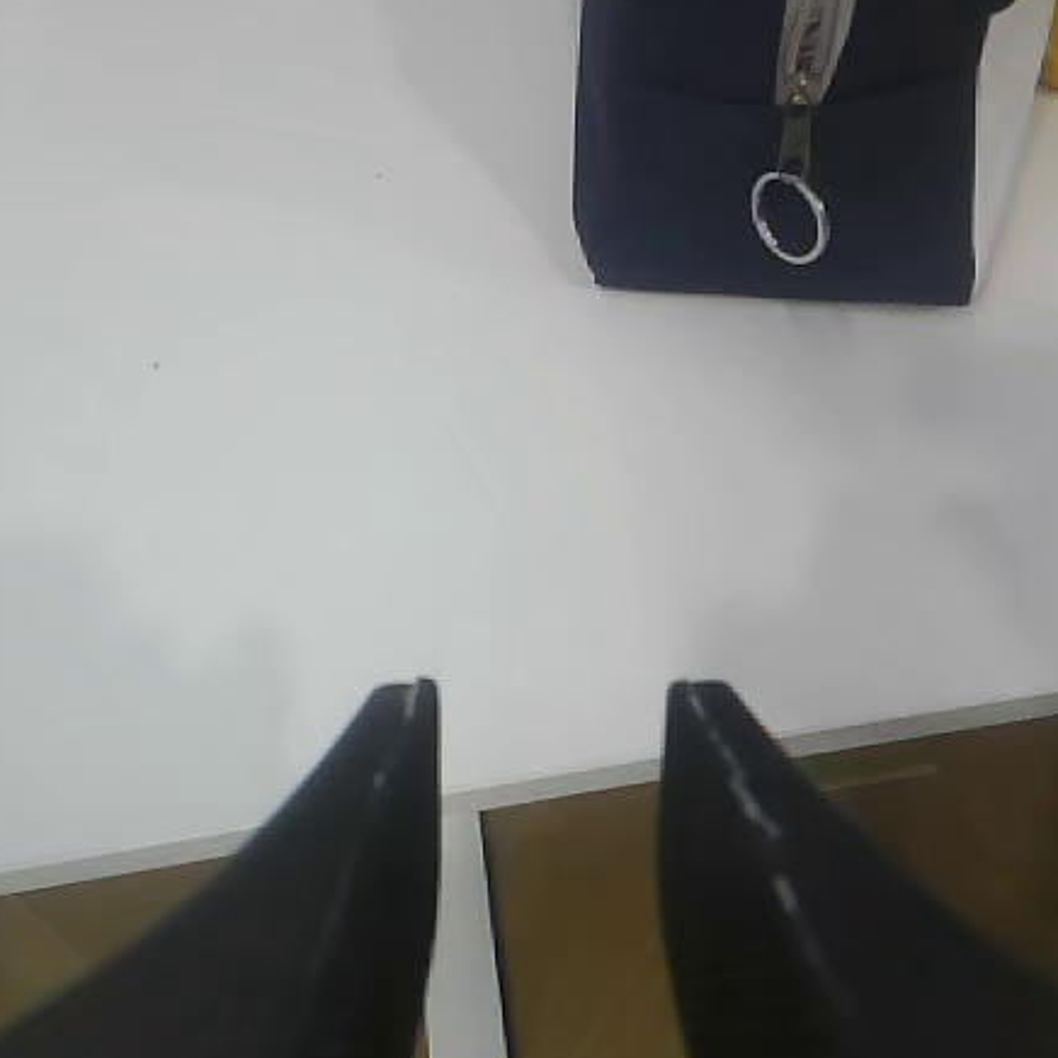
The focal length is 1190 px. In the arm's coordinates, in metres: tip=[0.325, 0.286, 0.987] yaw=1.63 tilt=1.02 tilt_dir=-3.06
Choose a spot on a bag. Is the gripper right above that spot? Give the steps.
Bag: pixel (806, 81)
Spot straight below the gripper: below the image
Error right in the image ≈ 0.072 m
Error up in the image ≈ 0.259 m
Image right, in the arm's axes = (cos(yaw), sin(yaw)) = (cos(1.63), sin(1.63)) = (-0.059, 0.998)
Image up, in the arm's axes = (-sin(yaw), cos(yaw)) = (-0.998, -0.059)
Move = error right × image right + error up × image up = 0.072 × (-0.059, 0.998) + 0.259 × (-0.998, -0.059) = (-0.263, 0.057) m
New position = tip + move = (0.325, 0.286) + (-0.263, 0.057) = (0.062, 0.343) m
Length of the move = √((-0.263)² + 0.057²) = 0.269 m
Lined up (within 0.02 m)? 0.269 ≥ 0.02, so no
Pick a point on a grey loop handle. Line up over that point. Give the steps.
Grey loop handle: pixel (797, 183)
Spot straight below the gripper: below the image
Error right in the image ≈ 0.075 m
Error up in the image ≈ 0.256 m
Image right, in the arm's axes = (cos(yaw), sin(yaw)) = (cos(1.63), sin(1.63)) = (-0.059, 0.998)
Image up, in the arm's axes = (-sin(yaw), cos(yaw)) = (-0.998, -0.059)
Move = error right × image right + error up × image up = 0.075 × (-0.059, 0.998) + 0.256 × (-0.998, -0.059) = (-0.260, 0.060) m
New position = tip + move = (0.325, 0.286) + (-0.260, 0.060) = (0.065, 0.346) m
Length of the move = √((-0.260)² + 0.060²) = 0.267 m
Lined up to begin with (within 0.02 m)? 0.267 ≥ 0.02, so no
